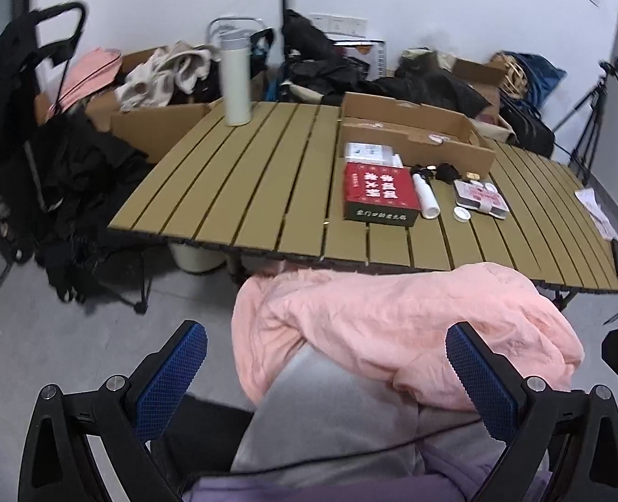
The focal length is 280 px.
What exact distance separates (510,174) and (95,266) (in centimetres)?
107.5

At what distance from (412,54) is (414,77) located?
98 millimetres

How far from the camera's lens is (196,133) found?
574 mm

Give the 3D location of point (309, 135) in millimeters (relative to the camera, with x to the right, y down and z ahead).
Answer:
(0, -246, 571)

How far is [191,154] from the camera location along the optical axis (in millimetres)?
514

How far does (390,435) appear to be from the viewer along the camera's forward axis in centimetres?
20.7

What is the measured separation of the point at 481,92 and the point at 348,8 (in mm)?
643

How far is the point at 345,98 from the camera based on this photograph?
583mm

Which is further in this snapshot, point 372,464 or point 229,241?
point 229,241

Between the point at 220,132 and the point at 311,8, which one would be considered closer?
the point at 220,132

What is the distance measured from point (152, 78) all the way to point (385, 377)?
3.101 feet

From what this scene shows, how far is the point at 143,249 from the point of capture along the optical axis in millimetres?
738

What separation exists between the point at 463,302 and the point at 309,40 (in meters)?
0.982

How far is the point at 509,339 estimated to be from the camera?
198 mm

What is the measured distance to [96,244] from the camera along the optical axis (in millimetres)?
598

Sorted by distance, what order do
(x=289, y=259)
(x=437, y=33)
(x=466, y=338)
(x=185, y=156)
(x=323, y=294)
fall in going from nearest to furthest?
1. (x=466, y=338)
2. (x=323, y=294)
3. (x=289, y=259)
4. (x=185, y=156)
5. (x=437, y=33)

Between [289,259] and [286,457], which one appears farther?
[289,259]

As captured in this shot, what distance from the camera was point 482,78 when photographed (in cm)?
67.7

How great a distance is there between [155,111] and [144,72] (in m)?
0.191

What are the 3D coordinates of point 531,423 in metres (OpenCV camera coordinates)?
(0.053, 0.043, 0.044)

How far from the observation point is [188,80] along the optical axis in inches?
26.66

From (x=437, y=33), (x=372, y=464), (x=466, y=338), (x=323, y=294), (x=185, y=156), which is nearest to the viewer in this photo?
(x=466, y=338)

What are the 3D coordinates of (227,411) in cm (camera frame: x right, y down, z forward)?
(-8.4, 16.1, 24.4)
